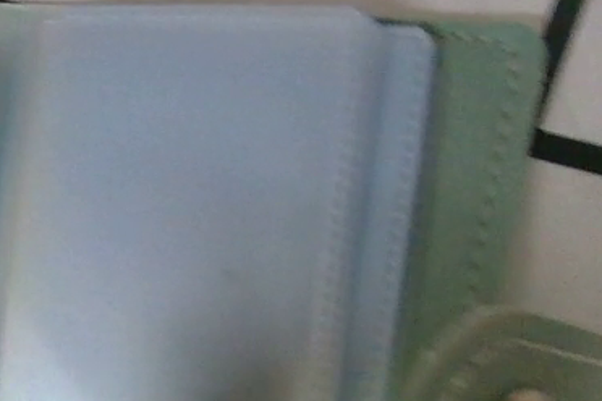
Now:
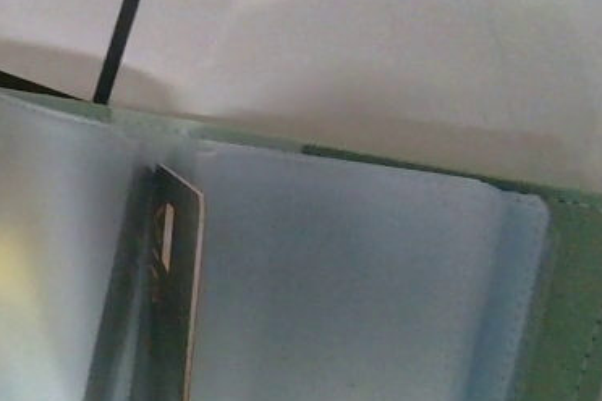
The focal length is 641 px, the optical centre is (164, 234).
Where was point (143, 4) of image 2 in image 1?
out of view
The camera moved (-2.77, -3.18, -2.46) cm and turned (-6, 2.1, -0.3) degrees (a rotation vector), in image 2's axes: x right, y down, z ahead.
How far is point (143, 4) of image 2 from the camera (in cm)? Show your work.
Same point in image 1: out of view, so can't triangulate
Depth by eye ≈ 13.6 cm
